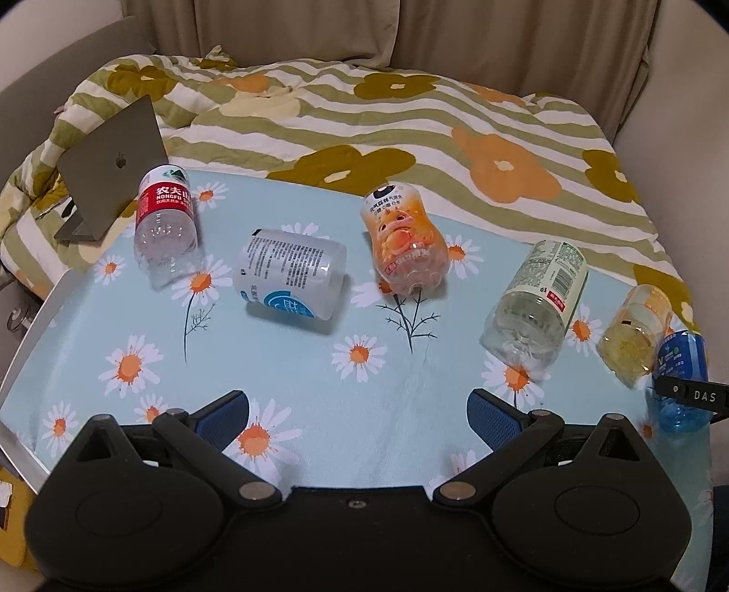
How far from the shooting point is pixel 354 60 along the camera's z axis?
1007mm

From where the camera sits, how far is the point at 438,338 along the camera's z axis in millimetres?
265

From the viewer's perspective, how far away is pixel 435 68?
3.446ft

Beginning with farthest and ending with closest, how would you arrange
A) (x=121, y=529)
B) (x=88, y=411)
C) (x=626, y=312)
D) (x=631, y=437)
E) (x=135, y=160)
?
(x=135, y=160)
(x=626, y=312)
(x=88, y=411)
(x=631, y=437)
(x=121, y=529)

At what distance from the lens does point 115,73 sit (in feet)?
2.16

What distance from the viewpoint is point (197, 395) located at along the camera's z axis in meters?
0.23

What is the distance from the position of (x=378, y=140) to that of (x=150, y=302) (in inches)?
24.41

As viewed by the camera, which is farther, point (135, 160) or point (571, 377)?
point (135, 160)

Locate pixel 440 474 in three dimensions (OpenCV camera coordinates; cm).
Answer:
(5.7, 10.9, 21.1)

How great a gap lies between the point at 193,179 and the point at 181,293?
0.588 ft

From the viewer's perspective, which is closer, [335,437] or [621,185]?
[335,437]

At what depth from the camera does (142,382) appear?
0.24 metres

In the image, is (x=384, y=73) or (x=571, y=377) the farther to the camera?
(x=384, y=73)

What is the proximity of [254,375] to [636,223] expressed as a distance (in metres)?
0.86

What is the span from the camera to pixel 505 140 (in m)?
0.75

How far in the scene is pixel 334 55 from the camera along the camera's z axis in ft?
3.36

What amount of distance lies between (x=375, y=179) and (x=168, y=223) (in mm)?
446

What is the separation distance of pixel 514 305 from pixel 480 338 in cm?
4.5

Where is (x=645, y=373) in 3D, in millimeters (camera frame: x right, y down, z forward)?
(268, 54, 228)

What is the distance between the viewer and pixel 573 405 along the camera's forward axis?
236 mm

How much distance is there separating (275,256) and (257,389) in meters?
0.10

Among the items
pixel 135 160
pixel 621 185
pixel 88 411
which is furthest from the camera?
pixel 621 185

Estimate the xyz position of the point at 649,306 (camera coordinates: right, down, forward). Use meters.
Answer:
(0.269, -0.009, 0.227)
